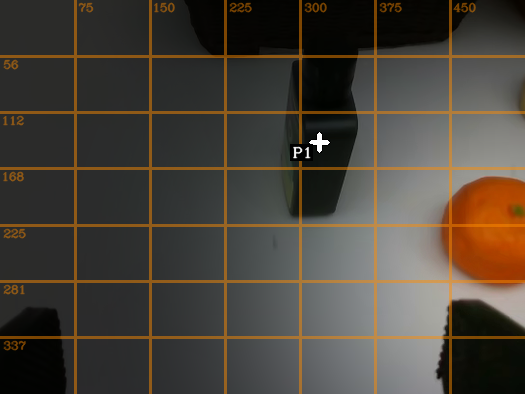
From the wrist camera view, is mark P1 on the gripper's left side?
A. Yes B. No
B
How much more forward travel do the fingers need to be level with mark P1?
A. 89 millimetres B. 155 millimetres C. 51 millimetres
B
